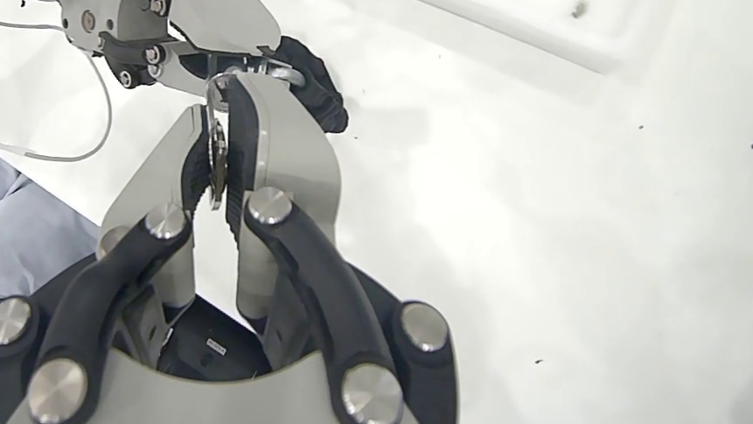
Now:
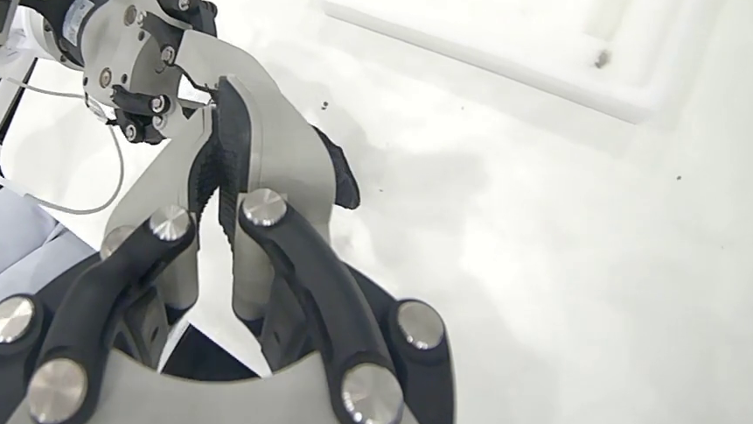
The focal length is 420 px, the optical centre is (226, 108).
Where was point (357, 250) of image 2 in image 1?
hidden
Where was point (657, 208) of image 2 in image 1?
[618, 155]
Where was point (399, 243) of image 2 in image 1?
[372, 189]
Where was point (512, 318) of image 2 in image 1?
[478, 257]
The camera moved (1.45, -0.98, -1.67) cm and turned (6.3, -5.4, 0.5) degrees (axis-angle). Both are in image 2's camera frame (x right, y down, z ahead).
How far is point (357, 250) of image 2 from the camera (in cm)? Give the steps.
In image 1: hidden, so can't triangulate
Depth by eye ≈ 41.9 cm
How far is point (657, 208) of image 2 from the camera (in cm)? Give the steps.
In image 1: (618, 155)
Lens distortion: too large to triangulate
Depth by eye ≈ 31.6 cm
